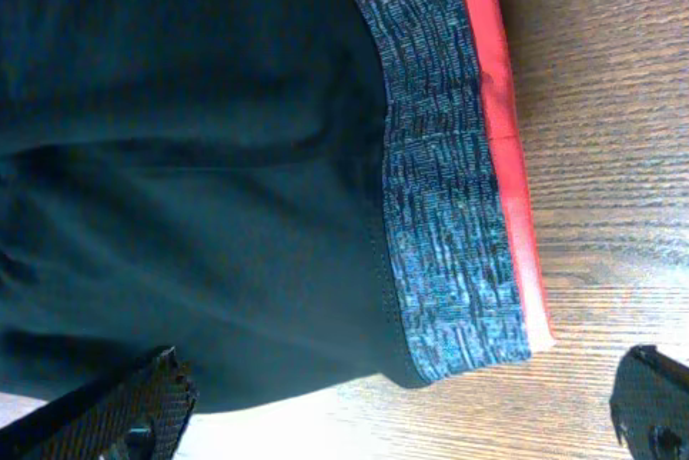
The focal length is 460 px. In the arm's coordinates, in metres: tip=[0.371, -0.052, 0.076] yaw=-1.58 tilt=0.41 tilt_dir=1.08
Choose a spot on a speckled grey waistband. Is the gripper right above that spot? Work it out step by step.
Speckled grey waistband: pixel (460, 305)
Going straight down, the gripper lands at: (456, 285)
Error right in the picture ≈ 0.001 m
Error up in the picture ≈ -0.006 m
Picture right, in the arm's axes = (cos(yaw), sin(yaw)) = (cos(-1.58), sin(-1.58)) = (-0.009, -1.000)
Picture up, in the arm's axes = (-sin(yaw), cos(yaw)) = (1.000, -0.009)
Move = error right · picture right + error up · picture up = 0.001 · (-0.009, -1.000) + (-0.006) · (1.000, -0.009) = (-0.006, -0.001) m
Goal = tip + move = (0.371, -0.052) + (-0.006, -0.001) = (0.365, -0.053) m
Distance to move = √((-0.006)² + (-0.001)²) = 0.006 m
Lined up (within 0.02 m)? 0.006 < 0.02, so yes
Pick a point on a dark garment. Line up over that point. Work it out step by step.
Dark garment: pixel (179, 195)
Going straight down, the gripper lands at: (456, 285)
Error right in the picture ≈ -0.124 m
Error up in the picture ≈ 0.012 m
Picture right, in the arm's axes = (cos(yaw), sin(yaw)) = (cos(-1.58), sin(-1.58)) = (-0.009, -1.000)
Picture up, in the arm's axes = (-sin(yaw), cos(yaw)) = (1.000, -0.009)
Move = error right · picture right + error up · picture up = -0.124 · (-0.009, -1.000) + 0.012 · (1.000, -0.009) = (0.013, 0.124) m
Goal = tip + move = (0.371, -0.052) + (0.013, 0.124) = (0.384, 0.072) m
Distance to move = √(0.013² + 0.124²) = 0.125 m
Lined up already (within 0.02 m)? 0.125 ≥ 0.02, so no
